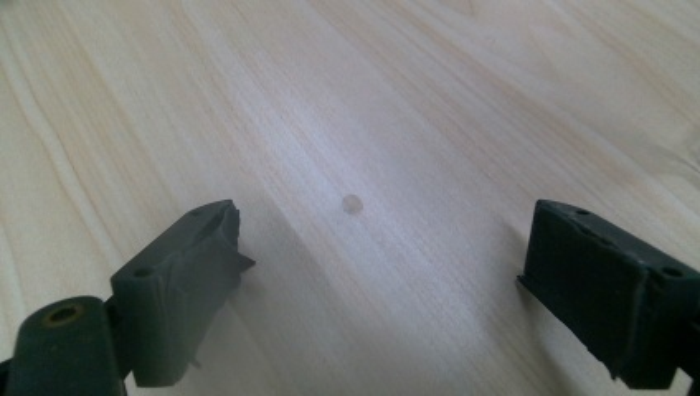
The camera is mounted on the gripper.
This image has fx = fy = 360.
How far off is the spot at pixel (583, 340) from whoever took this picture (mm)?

72 mm

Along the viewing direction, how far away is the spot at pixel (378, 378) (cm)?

9.0 cm

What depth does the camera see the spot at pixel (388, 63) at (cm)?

13.2 cm

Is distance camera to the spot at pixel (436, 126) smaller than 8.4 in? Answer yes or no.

Yes

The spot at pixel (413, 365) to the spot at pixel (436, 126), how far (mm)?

74 mm

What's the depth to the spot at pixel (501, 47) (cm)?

13.4 cm

